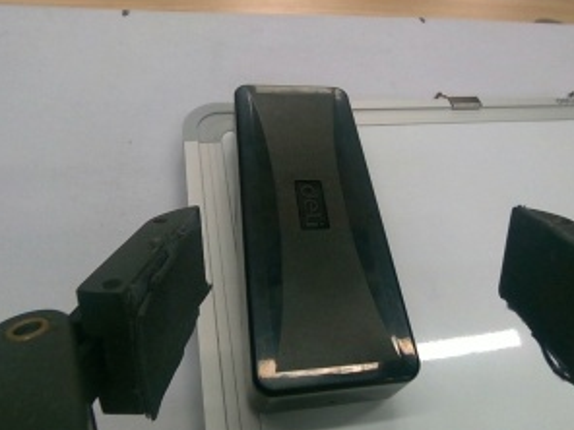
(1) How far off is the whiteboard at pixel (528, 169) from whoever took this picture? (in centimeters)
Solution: The whiteboard at pixel (528, 169) sits about 22.0 centimeters away.
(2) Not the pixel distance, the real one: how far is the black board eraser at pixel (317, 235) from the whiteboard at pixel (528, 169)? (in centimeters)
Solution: Close to 14.1 centimeters.
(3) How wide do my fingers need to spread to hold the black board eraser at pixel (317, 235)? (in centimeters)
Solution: 4.8 centimeters, roughly.
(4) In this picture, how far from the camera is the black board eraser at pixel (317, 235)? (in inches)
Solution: 5.6 inches or so.
